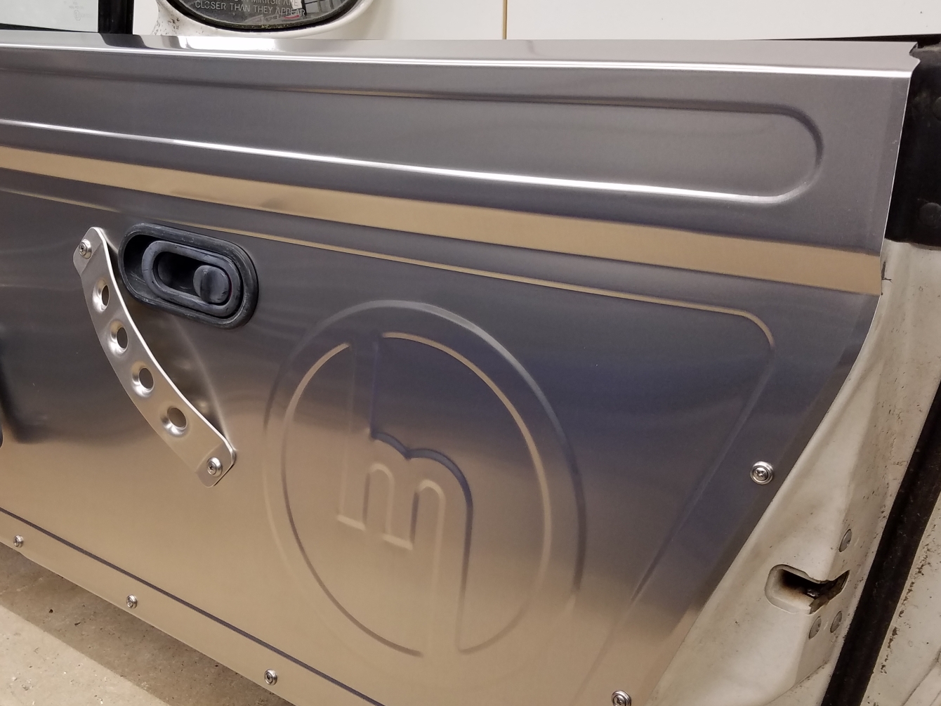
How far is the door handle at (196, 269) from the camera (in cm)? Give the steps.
Edge pixels: (118, 254), (257, 294)
Physical size ≈ 11.5 cm
Size in the image = √((257 - 118)² + (294 - 254)²) = 145 px
Focal length ≈ 850 px
Depth = focal length · physical size / size in the image = 850 · 11.5 / 145 = 67.4 cm
